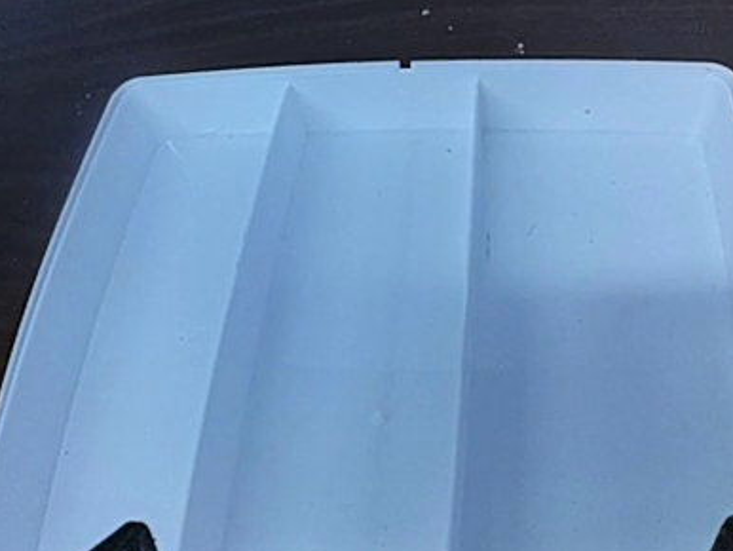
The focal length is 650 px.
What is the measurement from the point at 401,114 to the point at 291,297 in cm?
9.1

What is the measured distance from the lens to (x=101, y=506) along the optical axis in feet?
0.73

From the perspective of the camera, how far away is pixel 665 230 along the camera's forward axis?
0.770 ft

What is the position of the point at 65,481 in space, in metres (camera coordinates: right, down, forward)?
(-0.120, 0.082, 0.229)

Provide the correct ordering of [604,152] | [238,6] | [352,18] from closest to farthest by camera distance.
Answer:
[604,152], [352,18], [238,6]

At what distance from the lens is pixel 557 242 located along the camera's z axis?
24.2cm

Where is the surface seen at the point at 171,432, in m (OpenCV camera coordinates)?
(-0.074, 0.060, 0.233)

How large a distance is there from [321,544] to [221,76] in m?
0.19

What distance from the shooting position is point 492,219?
0.25 meters

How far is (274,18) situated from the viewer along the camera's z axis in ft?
1.13

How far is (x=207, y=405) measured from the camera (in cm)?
22.4

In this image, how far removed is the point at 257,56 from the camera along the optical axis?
0.33 metres

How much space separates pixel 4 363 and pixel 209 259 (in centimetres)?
11.3

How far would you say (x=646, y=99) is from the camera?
0.24m

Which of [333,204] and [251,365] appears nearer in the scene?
[251,365]

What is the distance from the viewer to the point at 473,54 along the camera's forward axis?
30.4 cm

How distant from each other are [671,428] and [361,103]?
179 mm

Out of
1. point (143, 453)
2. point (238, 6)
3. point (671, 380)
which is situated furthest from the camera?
point (238, 6)

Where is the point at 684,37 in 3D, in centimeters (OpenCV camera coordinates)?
(16.3, -12.1, 28.7)

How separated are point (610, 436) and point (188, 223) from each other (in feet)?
0.63

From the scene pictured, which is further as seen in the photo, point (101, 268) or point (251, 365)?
point (101, 268)

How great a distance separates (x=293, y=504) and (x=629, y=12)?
0.941ft
